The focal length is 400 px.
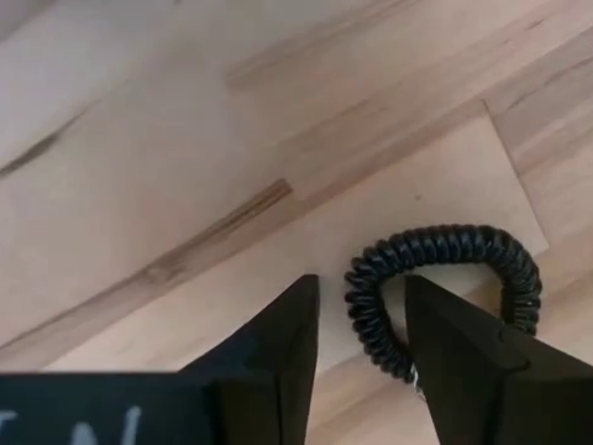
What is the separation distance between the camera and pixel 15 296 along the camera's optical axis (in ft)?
0.340

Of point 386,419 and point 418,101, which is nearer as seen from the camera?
point 418,101

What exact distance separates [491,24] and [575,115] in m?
0.030

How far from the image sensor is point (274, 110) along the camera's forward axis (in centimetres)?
9.0

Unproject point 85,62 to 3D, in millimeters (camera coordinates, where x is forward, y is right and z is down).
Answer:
(88, -45, -34)

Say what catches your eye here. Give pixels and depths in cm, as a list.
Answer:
- black coiled keychain (456, 244): 9.2 cm
- pale wooden table (114, 161): 9.4 cm

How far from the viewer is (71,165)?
0.094 meters

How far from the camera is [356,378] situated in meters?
0.108

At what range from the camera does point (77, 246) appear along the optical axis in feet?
0.327

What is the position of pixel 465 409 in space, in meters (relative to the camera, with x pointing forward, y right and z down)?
(0.068, 0.030, 0.033)

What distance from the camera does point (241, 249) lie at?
0.099m

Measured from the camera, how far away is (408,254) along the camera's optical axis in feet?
0.308

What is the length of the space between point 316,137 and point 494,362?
0.058m

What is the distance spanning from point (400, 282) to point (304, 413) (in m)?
0.039

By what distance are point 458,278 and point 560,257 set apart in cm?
2.7

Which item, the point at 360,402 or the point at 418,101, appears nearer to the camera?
the point at 418,101

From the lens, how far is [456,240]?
0.301 ft
